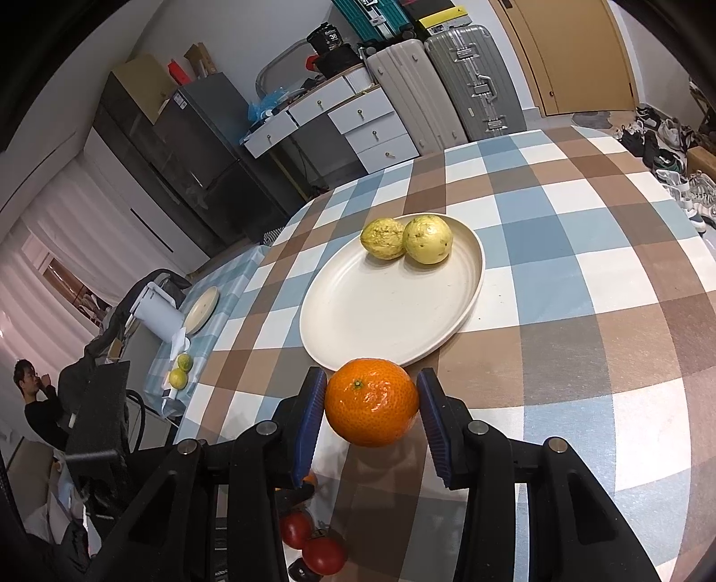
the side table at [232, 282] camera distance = 837 mm
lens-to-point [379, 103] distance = 1166 mm
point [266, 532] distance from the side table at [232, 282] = 920 mm
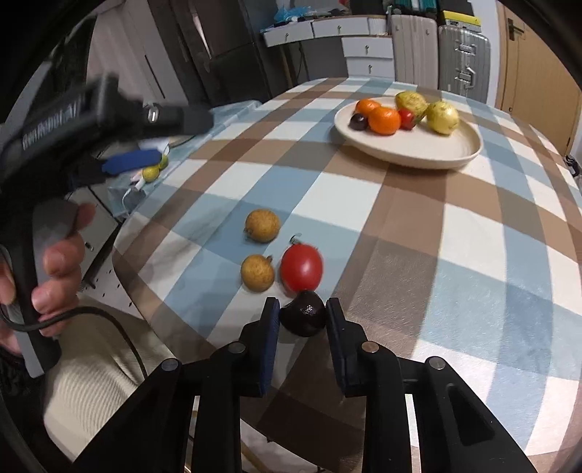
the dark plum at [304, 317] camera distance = 113 mm
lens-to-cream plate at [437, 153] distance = 213 mm
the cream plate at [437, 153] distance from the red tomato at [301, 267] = 221 mm
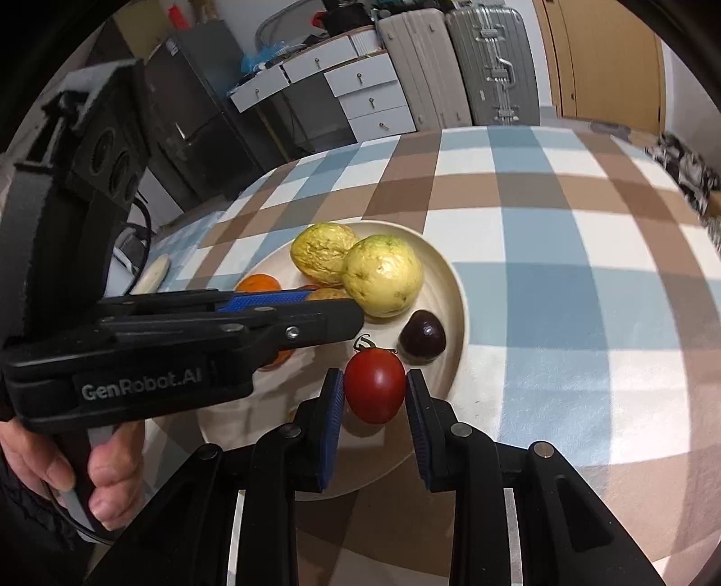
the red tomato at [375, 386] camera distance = 112 mm
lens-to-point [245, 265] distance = 294 mm
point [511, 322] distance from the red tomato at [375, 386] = 94 mm
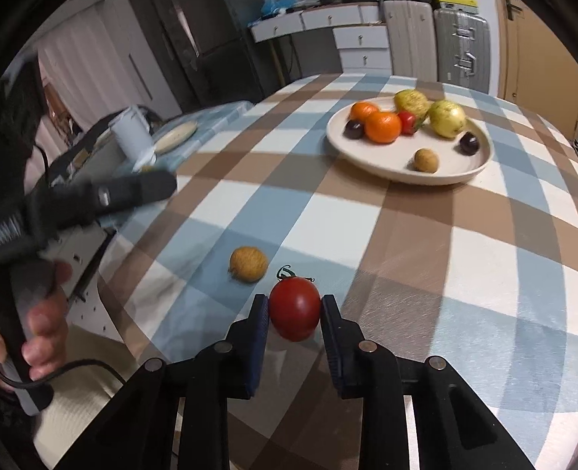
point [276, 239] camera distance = 199 mm
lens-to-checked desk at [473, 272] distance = 130 mm
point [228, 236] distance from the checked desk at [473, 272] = 213 mm
